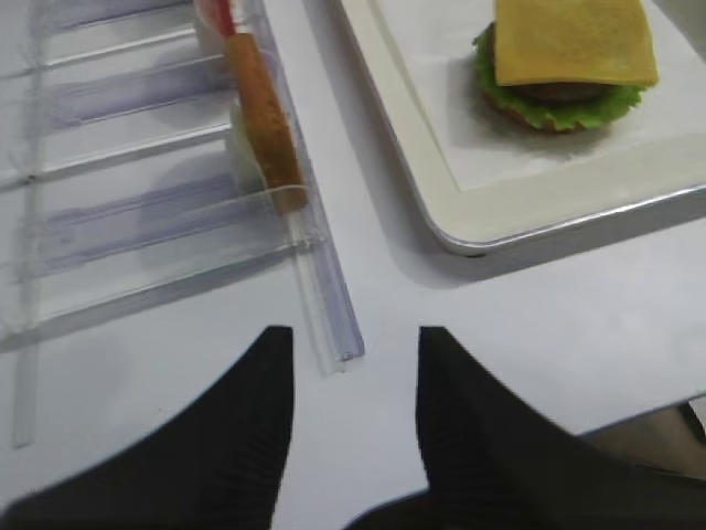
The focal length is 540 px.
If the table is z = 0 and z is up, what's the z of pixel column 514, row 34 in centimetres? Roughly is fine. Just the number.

5

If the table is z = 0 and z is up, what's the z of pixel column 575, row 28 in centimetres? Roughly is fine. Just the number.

5

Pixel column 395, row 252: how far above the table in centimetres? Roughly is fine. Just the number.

0

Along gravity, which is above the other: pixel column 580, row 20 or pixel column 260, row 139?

pixel column 260, row 139

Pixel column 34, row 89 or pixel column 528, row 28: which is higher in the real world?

pixel column 528, row 28

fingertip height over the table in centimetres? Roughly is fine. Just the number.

16

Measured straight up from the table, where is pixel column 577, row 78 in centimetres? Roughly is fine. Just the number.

5

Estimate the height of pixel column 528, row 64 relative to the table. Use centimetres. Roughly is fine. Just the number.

5

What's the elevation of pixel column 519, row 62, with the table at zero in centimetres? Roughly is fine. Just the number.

5

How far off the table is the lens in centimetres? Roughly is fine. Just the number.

28

